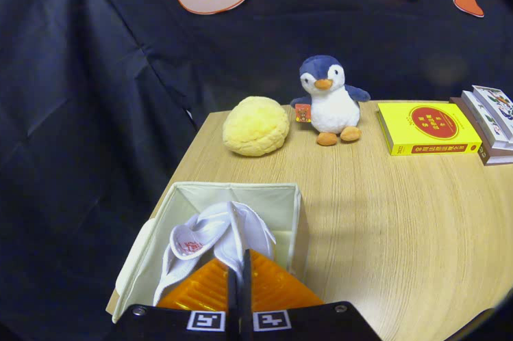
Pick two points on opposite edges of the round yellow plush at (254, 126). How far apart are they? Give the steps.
Real size ≈ 15.8 cm
Opposite edges: (222, 126), (290, 126)
Apparent size = 290 − 222 = 68 px
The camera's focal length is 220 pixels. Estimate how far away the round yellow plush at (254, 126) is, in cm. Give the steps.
Distance = focal length × real size ÷ apparent size = 220 × 15.8 ÷ 68 = 51.1 cm
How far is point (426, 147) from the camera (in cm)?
37.6
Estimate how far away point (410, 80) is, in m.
0.530
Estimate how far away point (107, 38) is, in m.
0.655
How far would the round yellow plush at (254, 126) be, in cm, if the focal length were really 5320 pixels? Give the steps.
Distance = focal length × real size ÷ apparent size = 5320 × 15.8 ÷ 68 = 1236.1 cm
